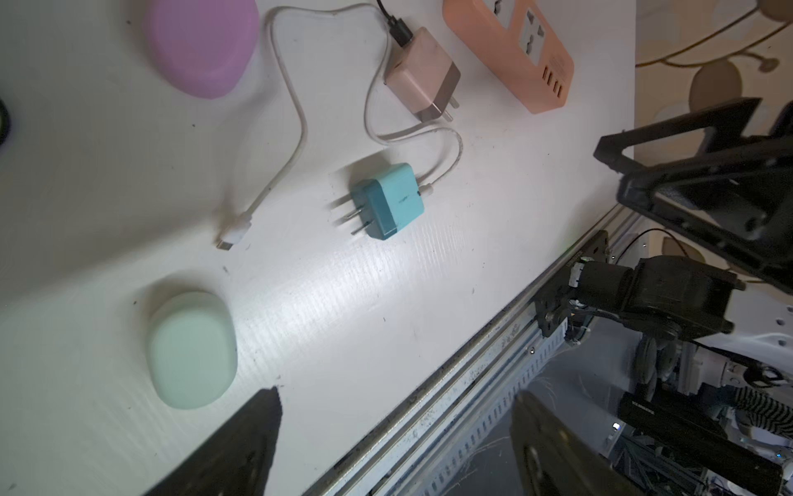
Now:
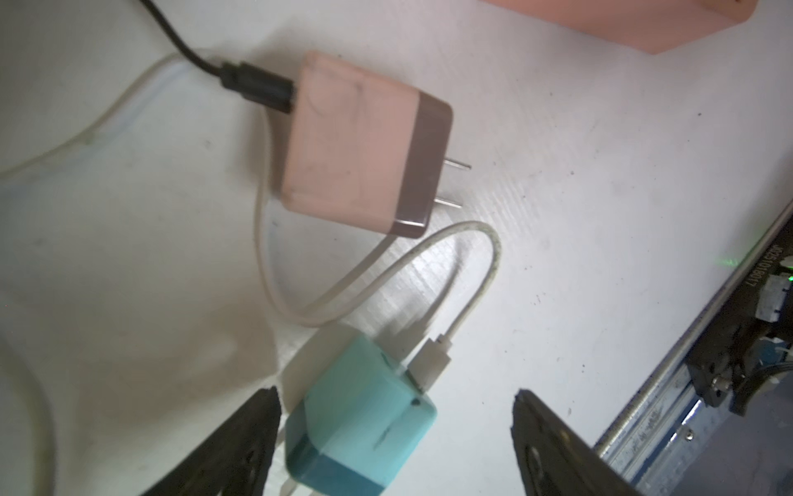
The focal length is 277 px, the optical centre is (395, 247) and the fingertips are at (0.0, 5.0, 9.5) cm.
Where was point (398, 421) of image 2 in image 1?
[410, 197]
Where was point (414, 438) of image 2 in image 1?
[414, 213]
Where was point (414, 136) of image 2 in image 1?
[447, 75]
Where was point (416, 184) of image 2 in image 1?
[443, 94]
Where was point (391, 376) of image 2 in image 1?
[412, 176]
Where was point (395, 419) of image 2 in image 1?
[409, 194]
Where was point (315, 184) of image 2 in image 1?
[413, 70]
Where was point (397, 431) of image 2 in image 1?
[409, 201]
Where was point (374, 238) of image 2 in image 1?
[412, 122]
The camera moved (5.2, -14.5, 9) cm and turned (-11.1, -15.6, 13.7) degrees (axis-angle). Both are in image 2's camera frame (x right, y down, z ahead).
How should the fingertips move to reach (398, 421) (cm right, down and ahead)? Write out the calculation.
Same point in image 1: (410, 197)
Lens distortion: small
With the camera's turn undone = (410, 197) rotated by (11.1, 15.6, -13.7) degrees = (471, 123)
Parallax in y = 123 - 421 = -298 px
Pixels from centre = 123 - 247 = -124 px
Depth = (focal length * move down - pixels from centre * move ahead) / parallax = (277 * (-14.5) - (-124) * 9) / (-298) = (-4016.5 - (-1116)) / (-298) = -2900.5 / (-298) = 9.7 cm
Right of the camera ~ 0.1 cm
Down from the camera ~ 5.7 cm
Offset = (right, down, depth) - fingertips = (0.1, 5.7, 9.7) - (0.0, 5.0, 9.5) = (0.1, 0.7, 0.2) cm
Between the fingers? yes
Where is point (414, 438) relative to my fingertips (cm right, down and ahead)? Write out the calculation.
Same point in image 1: (414, 213)
Lens distortion: small
With the camera's turn undone = (414, 213) rotated by (11.1, 15.6, -13.7) degrees = (479, 140)
Parallax in y = 140 - 438 = -298 px
Pixels from centre = 140 - 247 = -107 px
Depth = (focal length * move down - pixels from centre * move ahead) / parallax = (277 * (-14.5) - (-107) * 9) / (-298) = (-4016.5 - (-963)) / (-298) = -3053.5 / (-298) = 10.2 cm
Right of the camera ~ 0.7 cm
Down from the camera ~ 6.6 cm
Offset = (right, down, depth) - fingertips = (0.7, 6.6, 10.2) - (0.0, 5.0, 9.5) = (0.7, 1.6, 0.7) cm
Between the fingers? no
